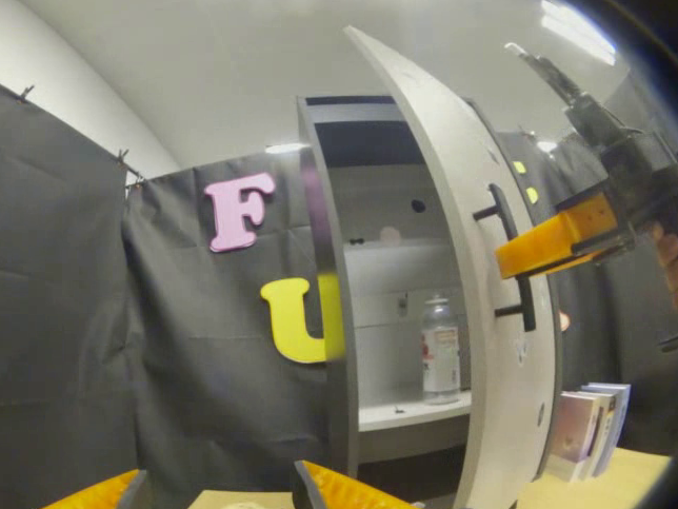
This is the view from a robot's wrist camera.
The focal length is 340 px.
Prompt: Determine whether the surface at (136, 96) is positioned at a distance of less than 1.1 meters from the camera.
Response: No

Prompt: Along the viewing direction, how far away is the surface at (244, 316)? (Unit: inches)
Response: The depth is 42.7 inches.

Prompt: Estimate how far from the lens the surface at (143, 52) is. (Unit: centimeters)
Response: Somewhere near 180.8 centimeters.

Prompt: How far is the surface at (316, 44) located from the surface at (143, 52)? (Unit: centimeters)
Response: Around 129.3 centimeters, point to point.

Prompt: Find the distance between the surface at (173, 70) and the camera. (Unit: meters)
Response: I'd say 2.108 meters.

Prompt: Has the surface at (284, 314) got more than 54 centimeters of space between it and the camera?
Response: Yes

